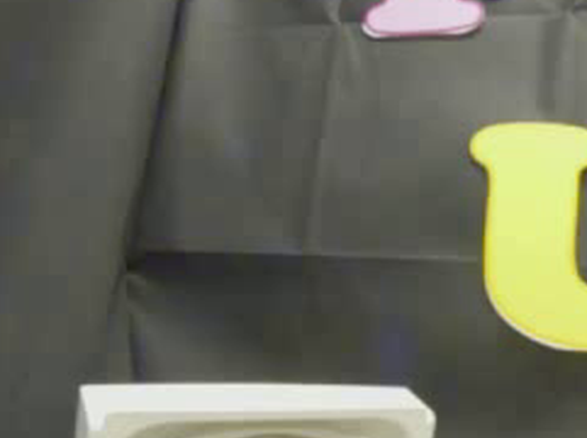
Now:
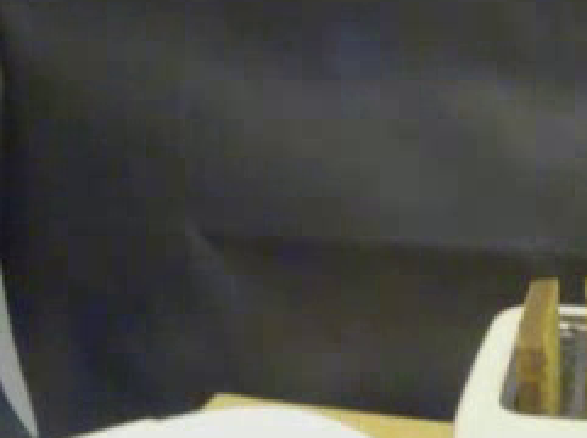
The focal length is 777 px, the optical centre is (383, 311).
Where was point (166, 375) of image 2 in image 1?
out of view
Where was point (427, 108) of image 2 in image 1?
out of view
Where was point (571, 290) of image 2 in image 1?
out of view
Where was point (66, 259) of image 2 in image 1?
out of view
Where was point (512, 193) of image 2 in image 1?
out of view
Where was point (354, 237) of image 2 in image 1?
out of view
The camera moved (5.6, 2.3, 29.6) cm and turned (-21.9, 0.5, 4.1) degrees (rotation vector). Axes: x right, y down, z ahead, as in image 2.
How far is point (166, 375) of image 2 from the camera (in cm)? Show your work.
Match in image 1: out of view, so can't triangulate
Depth by eye ~ 90.7 cm
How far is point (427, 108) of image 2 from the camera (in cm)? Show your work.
Match in image 1: out of view, so can't triangulate
Depth by eye ~ 72.5 cm
